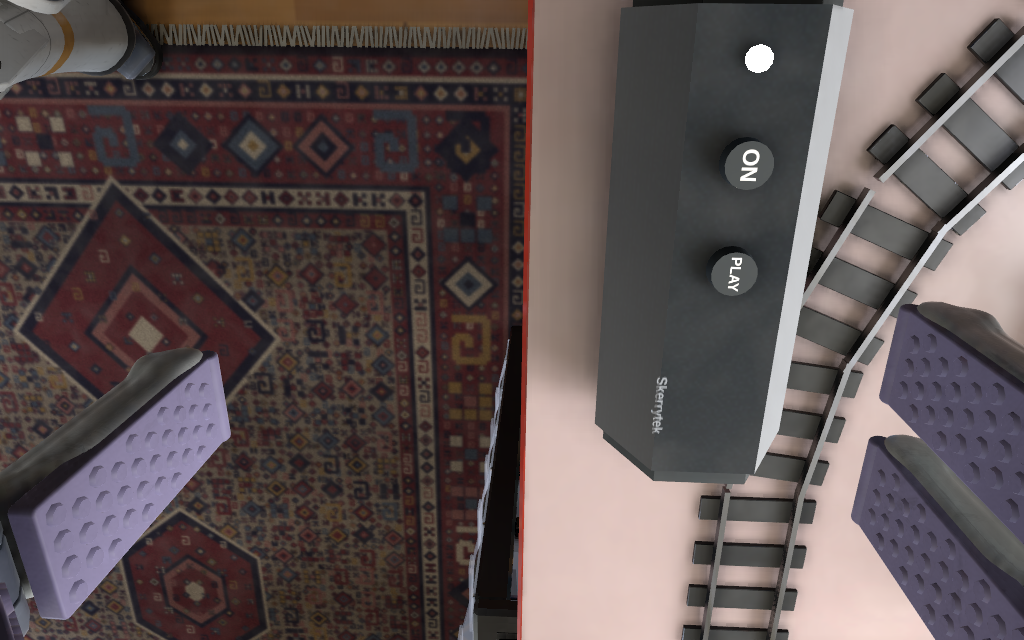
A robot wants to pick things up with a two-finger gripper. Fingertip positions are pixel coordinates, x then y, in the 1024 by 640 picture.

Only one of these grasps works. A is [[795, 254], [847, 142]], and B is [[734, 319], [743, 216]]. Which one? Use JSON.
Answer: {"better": "B", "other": "misses"}

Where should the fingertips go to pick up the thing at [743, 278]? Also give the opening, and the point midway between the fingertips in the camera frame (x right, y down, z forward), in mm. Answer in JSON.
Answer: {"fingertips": [[688, 299], [775, 235]], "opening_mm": 39, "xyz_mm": [83, -20, 262]}

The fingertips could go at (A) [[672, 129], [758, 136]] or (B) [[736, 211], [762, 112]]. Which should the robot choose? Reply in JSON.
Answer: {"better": "B", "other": "slips"}

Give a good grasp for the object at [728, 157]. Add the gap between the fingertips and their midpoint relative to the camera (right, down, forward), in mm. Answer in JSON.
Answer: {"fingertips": [[711, 209], [779, 113]], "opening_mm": 39, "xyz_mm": [83, -56, 247]}

